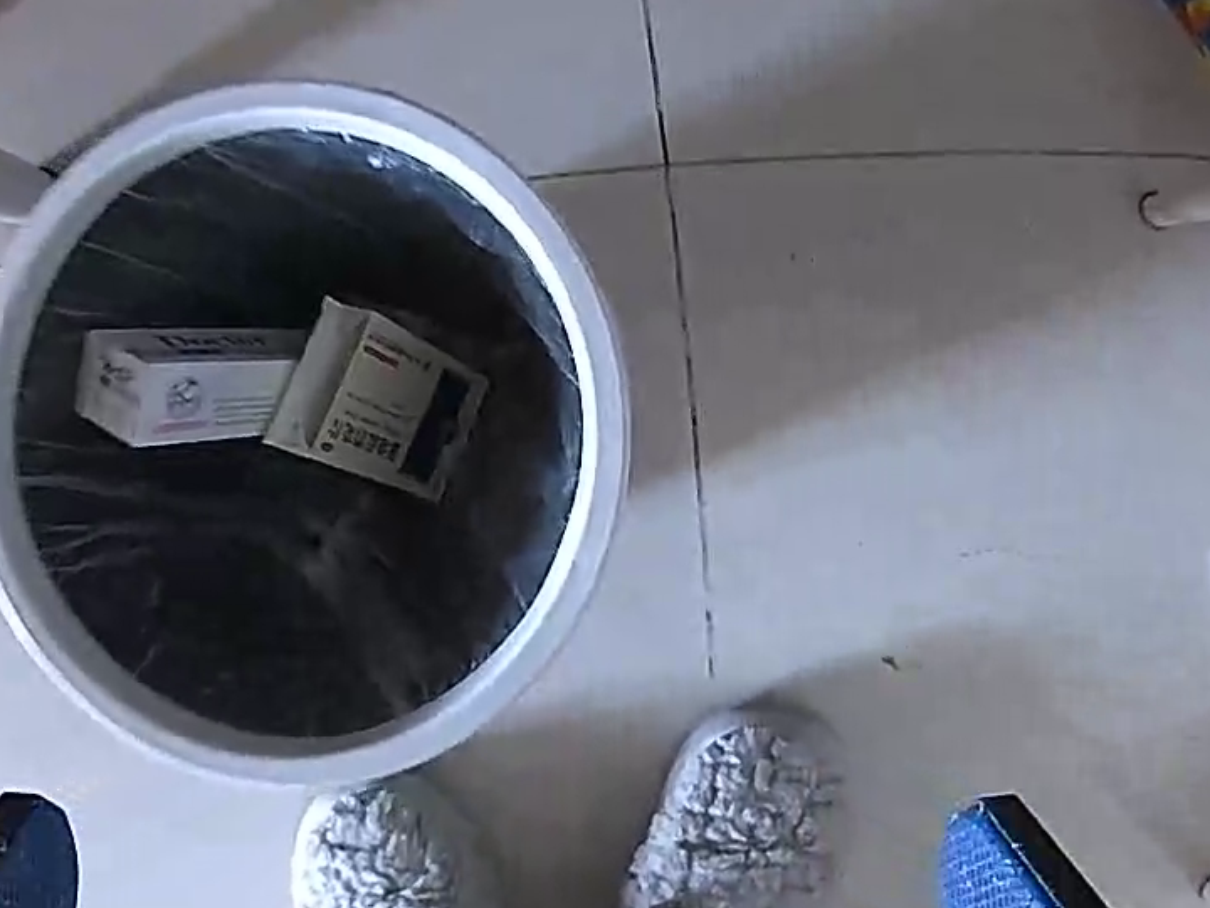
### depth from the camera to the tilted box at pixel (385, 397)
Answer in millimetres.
485 millimetres.

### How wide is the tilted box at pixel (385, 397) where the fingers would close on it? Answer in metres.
0.073 metres.

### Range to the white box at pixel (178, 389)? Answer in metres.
0.407 metres.

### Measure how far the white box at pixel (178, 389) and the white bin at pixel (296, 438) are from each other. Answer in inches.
2.6 inches.

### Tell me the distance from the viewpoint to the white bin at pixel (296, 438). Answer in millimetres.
459 millimetres.

